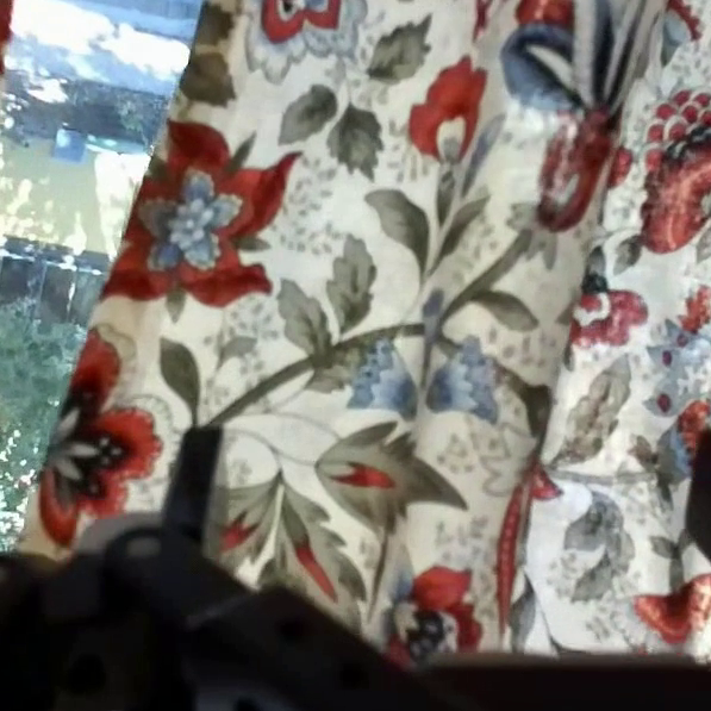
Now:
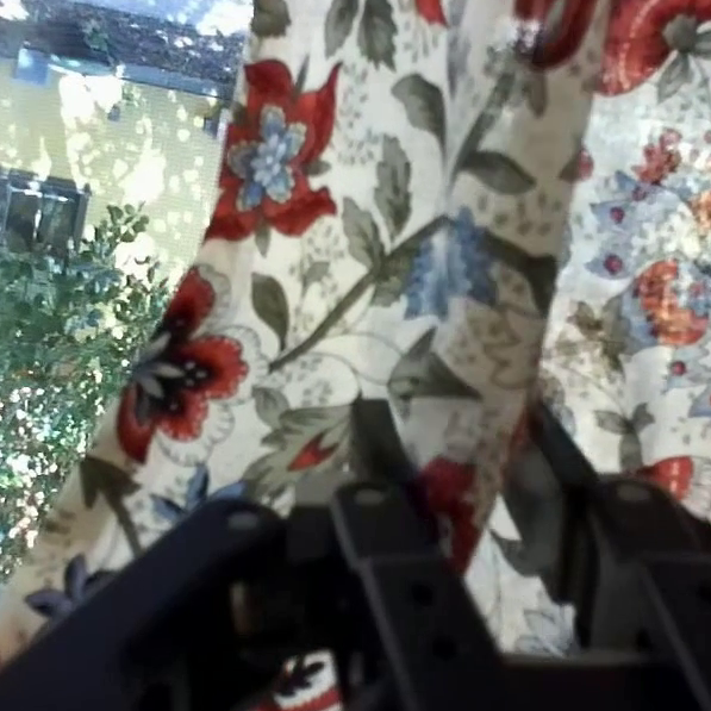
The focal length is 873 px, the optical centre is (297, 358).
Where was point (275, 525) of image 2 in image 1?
on the gripper
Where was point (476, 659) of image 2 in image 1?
on the gripper
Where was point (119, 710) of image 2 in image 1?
on the gripper
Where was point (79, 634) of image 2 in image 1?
on the gripper
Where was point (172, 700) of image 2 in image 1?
on the gripper
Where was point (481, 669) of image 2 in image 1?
on the gripper
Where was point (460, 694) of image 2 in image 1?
on the gripper
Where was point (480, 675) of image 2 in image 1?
on the gripper
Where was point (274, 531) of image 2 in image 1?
on the gripper
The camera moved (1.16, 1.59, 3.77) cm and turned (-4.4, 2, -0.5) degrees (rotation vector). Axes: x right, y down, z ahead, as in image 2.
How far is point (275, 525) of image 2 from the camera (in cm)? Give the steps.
In image 1: it moves with the camera, so can't triangulate
Depth ≈ 12.1 cm
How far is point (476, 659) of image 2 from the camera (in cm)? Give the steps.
In image 1: it moves with the camera, so can't triangulate
Depth ≈ 8.6 cm
